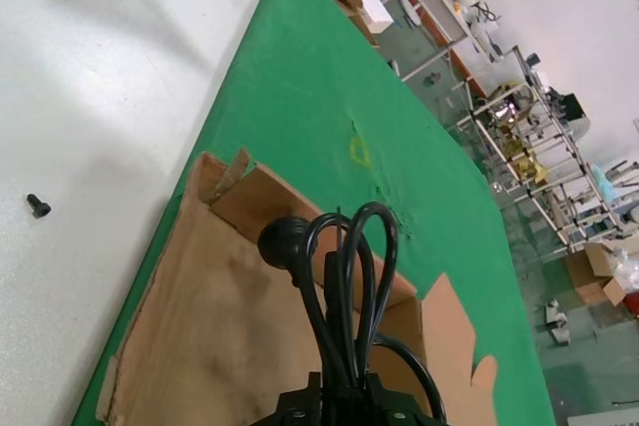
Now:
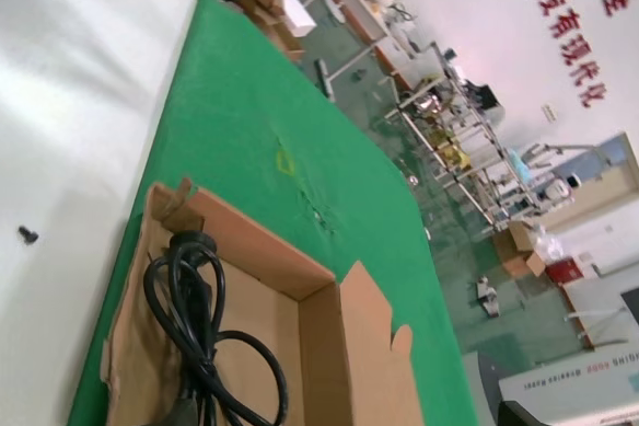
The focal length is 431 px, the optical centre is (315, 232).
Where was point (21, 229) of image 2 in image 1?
[30, 198]
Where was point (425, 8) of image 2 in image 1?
[509, 10]
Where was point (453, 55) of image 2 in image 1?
[537, 60]
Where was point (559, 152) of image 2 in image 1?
out of view
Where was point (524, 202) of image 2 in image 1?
[603, 223]
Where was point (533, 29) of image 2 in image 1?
[631, 35]
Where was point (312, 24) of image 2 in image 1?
[389, 20]
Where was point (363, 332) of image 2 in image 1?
[445, 363]
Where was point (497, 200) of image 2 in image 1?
[574, 219]
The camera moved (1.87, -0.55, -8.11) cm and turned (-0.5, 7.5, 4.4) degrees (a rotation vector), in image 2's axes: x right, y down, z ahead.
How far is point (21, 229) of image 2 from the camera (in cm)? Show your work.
Same point in image 1: (30, 198)
Lens distortion: small
Without the rotation = (30, 198) rotated by (0.5, -7.5, -4.4) degrees = (-62, 217)
Shift in x = -62 - 21 = -83 px
Pixels from centre = -62 - 315 = -377 px
Depth = (focal length * move right - pixels from centre * move ahead) / shift = (431 * 1.87 - (-377) * (-8.11)) / (-83) = (805.97 - 3057.47) / (-83) = -2251.5 / (-83) = 27.1 cm
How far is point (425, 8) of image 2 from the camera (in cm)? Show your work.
Same point in image 1: (509, 10)
Lens distortion: small
Without the rotation = (509, 10) rotated by (0.5, -7.5, -4.4) degrees = (429, 4)
Shift in x = 429 - 425 = 4 px, too small to triangulate
Depth: about 487.2 cm
